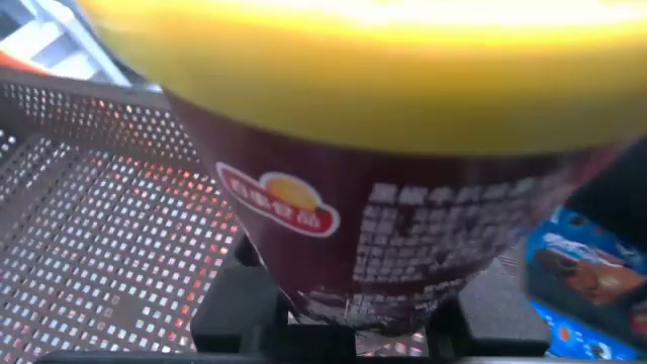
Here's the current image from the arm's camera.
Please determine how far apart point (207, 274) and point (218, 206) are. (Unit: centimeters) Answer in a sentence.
From point (207, 274) to point (218, 206) it is 6.8 cm.
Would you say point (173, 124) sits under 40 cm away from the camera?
Yes.
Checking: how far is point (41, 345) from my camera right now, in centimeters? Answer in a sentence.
The range from the camera to point (41, 345) is 29.0 cm.
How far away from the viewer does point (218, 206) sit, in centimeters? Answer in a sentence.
Relative to the camera, point (218, 206) sits at a depth of 33.4 cm.
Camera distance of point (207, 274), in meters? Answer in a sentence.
The z-distance from the camera to point (207, 274) is 0.303 m.
